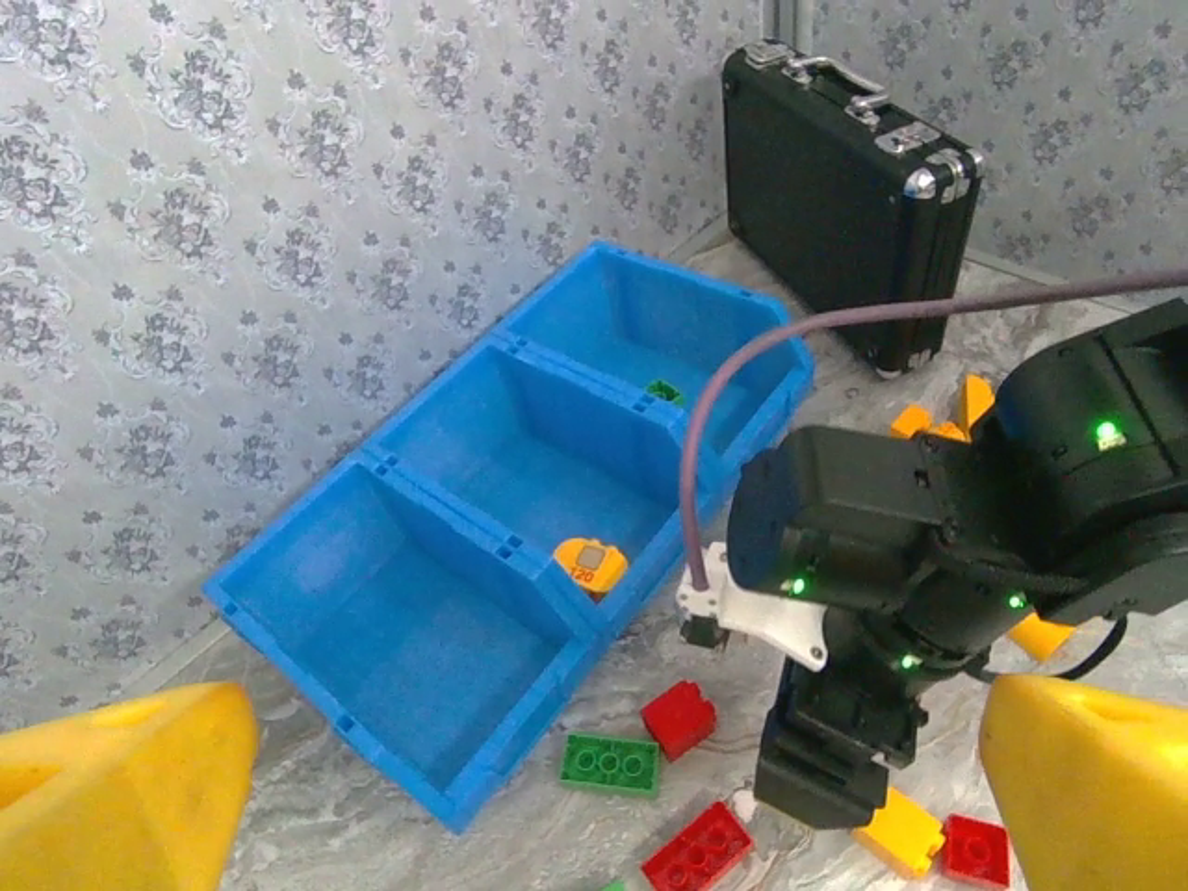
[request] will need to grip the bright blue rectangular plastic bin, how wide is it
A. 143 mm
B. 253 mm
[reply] B. 253 mm
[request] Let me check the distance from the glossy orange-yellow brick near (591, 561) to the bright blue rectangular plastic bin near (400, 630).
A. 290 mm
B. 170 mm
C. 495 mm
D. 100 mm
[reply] B. 170 mm
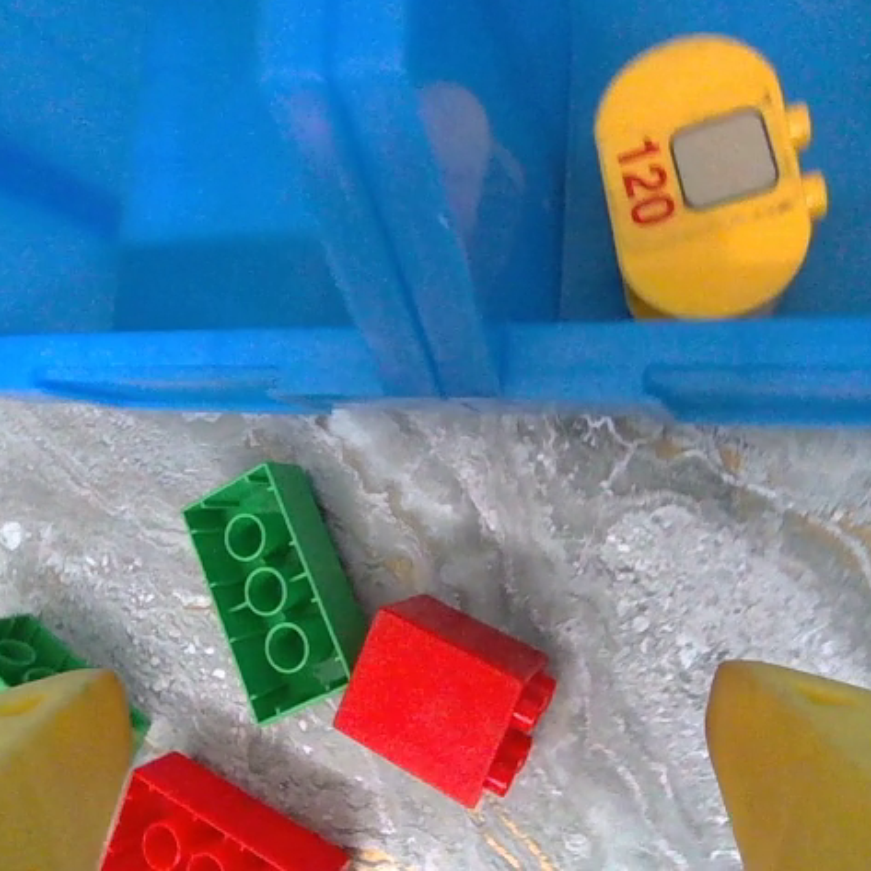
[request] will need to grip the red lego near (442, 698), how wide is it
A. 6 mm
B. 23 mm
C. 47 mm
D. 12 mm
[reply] C. 47 mm
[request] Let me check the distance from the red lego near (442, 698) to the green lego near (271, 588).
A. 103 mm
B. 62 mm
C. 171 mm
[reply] B. 62 mm
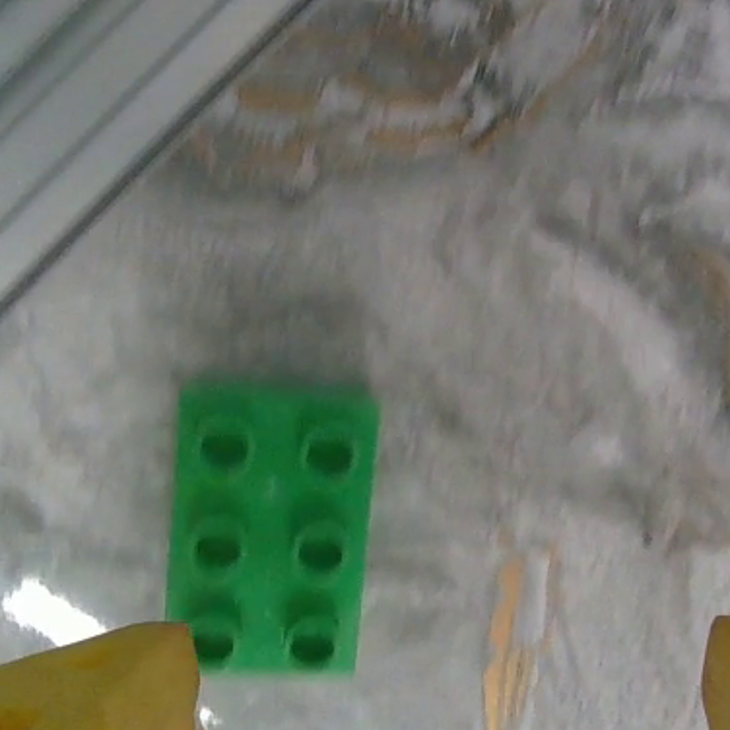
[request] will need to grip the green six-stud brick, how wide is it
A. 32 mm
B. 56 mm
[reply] A. 32 mm
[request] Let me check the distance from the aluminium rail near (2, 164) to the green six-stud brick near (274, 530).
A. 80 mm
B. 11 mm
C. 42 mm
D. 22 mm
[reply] A. 80 mm
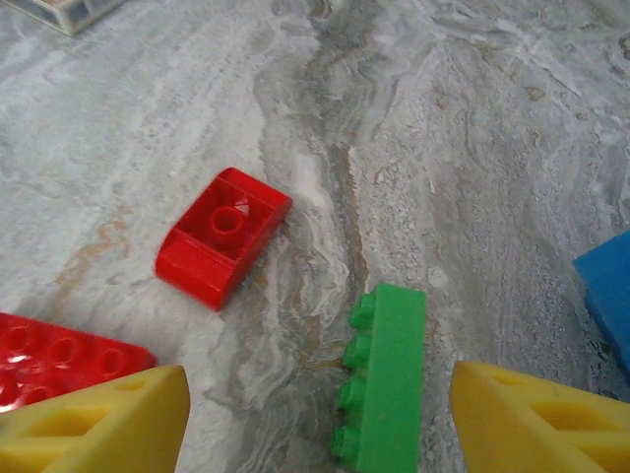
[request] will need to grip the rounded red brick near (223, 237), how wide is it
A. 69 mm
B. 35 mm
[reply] B. 35 mm
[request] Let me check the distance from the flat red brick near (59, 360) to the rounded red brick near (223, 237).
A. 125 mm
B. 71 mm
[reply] B. 71 mm
